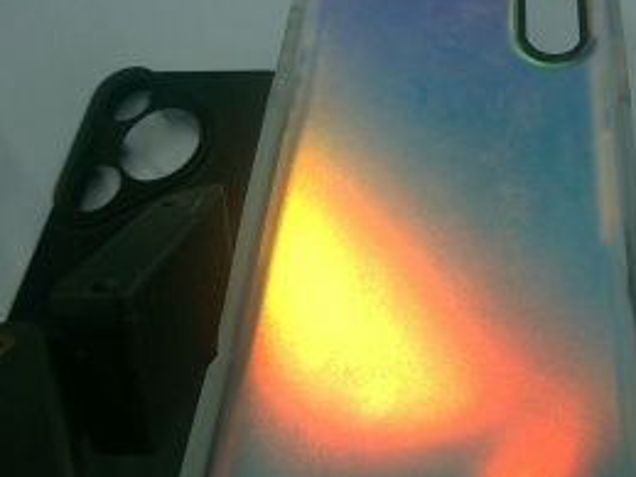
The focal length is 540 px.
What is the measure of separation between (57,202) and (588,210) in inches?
6.54

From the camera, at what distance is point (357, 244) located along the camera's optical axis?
0.302 feet

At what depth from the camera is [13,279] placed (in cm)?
19.8

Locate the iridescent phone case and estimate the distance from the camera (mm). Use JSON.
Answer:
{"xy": [430, 286], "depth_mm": 87}

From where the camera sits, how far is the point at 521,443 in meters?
0.076

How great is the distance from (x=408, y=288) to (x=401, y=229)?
11 mm

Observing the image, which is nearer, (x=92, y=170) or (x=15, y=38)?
(x=92, y=170)

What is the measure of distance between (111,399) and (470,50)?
0.087m

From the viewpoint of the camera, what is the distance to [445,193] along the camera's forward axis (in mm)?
93

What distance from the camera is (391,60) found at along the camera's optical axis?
0.106 metres

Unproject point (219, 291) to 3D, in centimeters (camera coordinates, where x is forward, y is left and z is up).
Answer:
(9.4, 1.6, -0.9)

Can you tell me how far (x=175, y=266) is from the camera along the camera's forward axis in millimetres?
80

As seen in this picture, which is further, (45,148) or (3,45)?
(3,45)

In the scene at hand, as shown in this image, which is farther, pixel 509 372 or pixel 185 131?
pixel 185 131

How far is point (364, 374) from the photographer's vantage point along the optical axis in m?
0.084

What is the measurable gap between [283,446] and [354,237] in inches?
1.38

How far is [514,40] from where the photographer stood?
104 millimetres

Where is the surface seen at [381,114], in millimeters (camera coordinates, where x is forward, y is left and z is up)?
(100, -12, 24)
